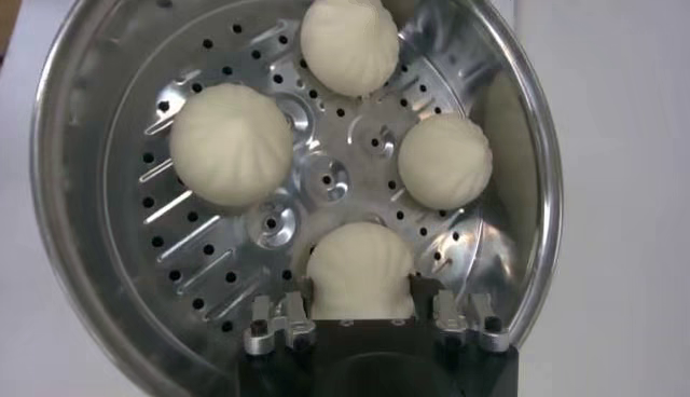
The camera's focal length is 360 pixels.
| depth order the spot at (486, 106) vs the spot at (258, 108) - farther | The spot at (486, 106) |
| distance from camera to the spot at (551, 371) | 16.2 inches |
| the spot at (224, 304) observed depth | 8.9 inches |
